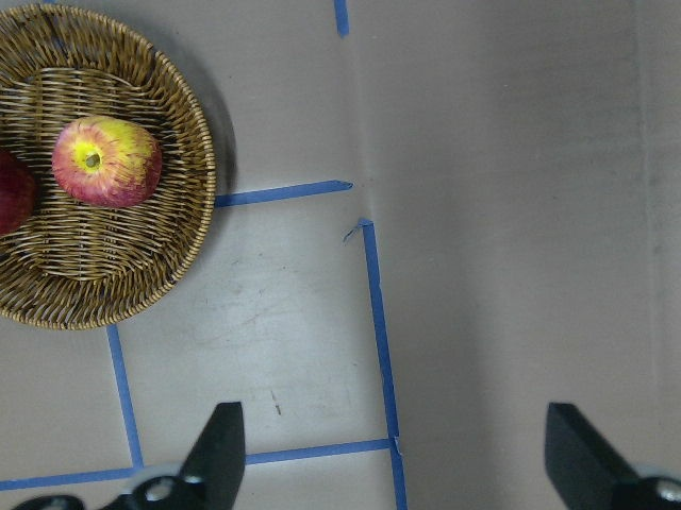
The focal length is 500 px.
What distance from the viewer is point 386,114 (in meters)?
0.410

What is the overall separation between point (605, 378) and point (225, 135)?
0.398 meters

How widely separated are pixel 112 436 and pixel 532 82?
0.486m

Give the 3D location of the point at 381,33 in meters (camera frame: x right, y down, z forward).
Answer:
(0.025, -0.179, 0.400)

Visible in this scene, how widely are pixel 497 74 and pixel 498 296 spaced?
0.186 m

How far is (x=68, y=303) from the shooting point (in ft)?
1.378

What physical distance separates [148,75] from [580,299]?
0.408 meters

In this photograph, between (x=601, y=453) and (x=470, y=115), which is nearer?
(x=601, y=453)

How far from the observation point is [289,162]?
0.419m

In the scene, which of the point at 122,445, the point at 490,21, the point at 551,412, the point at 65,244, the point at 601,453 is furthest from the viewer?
the point at 122,445

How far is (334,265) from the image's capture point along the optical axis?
43.2cm

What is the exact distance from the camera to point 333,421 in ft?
1.494

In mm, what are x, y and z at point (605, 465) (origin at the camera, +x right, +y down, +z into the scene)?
(56, 46, 108)

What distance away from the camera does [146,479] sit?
0.105 metres

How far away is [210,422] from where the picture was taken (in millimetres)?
130

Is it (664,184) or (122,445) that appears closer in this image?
(664,184)

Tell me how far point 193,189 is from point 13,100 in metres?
0.168

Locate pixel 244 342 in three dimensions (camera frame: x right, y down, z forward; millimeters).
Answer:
(-95, 79, 445)

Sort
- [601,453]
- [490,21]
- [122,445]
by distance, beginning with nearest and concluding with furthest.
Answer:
[601,453], [490,21], [122,445]

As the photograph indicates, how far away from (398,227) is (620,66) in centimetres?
22.2

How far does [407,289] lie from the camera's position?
0.435 metres

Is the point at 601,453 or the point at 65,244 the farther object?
the point at 65,244

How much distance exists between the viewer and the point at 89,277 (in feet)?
1.416
